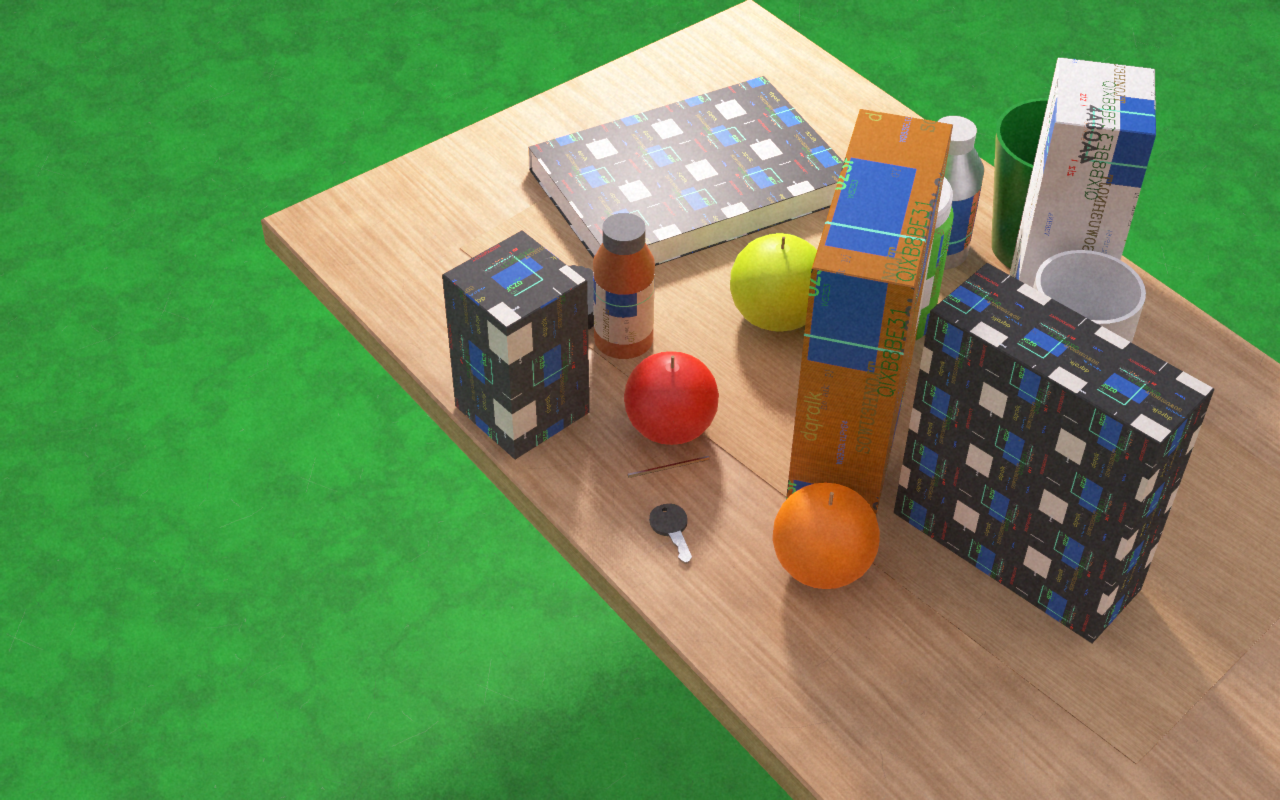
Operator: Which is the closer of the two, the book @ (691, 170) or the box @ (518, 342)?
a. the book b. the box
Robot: b
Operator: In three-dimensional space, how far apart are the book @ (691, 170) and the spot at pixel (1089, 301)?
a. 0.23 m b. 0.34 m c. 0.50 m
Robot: b
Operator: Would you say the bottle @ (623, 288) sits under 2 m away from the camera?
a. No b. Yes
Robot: b
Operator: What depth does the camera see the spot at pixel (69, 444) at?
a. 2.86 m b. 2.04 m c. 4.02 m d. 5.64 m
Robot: b
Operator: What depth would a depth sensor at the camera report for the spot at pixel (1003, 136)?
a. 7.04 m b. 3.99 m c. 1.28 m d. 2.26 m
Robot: c
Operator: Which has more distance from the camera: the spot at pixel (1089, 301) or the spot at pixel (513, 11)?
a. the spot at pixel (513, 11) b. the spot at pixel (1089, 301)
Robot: a
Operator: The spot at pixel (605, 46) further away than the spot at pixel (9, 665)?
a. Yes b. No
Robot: a
